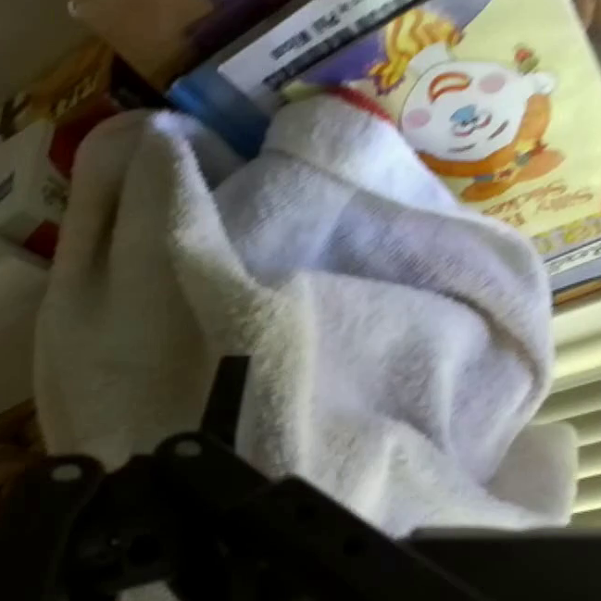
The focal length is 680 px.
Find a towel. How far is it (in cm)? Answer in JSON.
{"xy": [304, 258], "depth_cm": 23.2}
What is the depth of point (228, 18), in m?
0.24
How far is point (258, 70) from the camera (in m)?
0.25
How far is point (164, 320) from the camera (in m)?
0.21
